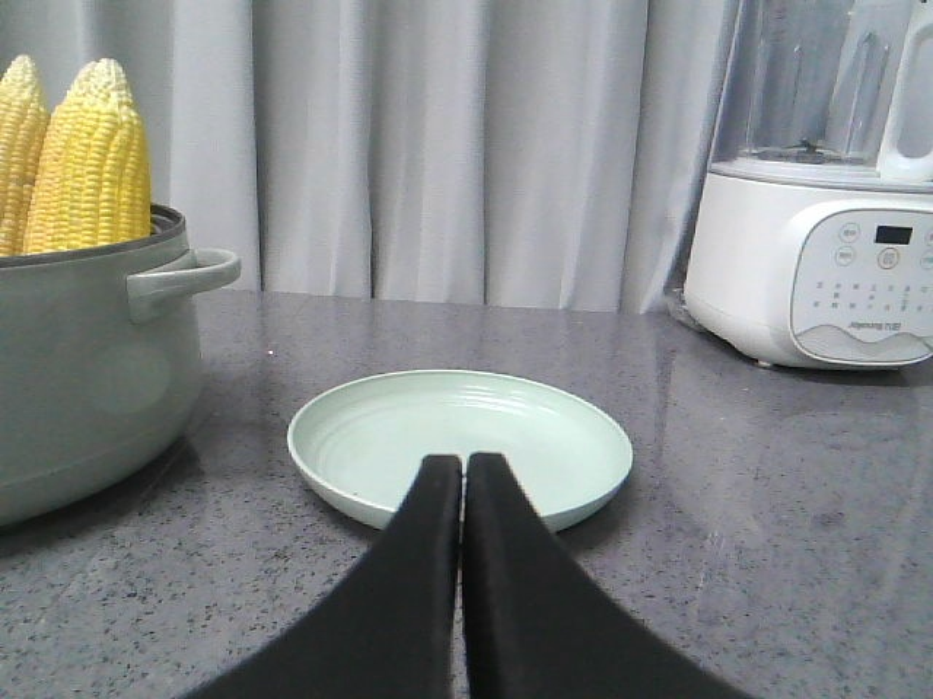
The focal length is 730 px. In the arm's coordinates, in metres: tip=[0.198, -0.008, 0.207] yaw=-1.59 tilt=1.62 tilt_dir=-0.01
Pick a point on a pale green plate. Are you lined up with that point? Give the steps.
Pale green plate: at (439, 423)
Where the gripper would land if lowered straight down: below the picture
Gap right in the picture ~ -0.007 m
Gap up in the picture ~ 0.326 m
Picture right, in the arm's axes = (cos(yaw), sin(yaw)) = (cos(-1.59), sin(-1.59)) = (-0.019, -1.000)
Picture up, in the arm's axes = (-sin(yaw), cos(yaw)) = (1.000, -0.019)
Move = gap right * picture right + gap up * picture up = -0.007 * (-0.019, -1.000) + 0.326 * (1.000, -0.019) = (0.326, 0.001) m
Goal = tip + move = (0.198, -0.008) + (0.326, 0.001) = (0.524, -0.007) m
Length of the move = sqrt(0.326**2 + 0.001**2) = 0.326 m
Lined up (within 0.02 m)? 0.326 >= 0.02, so no
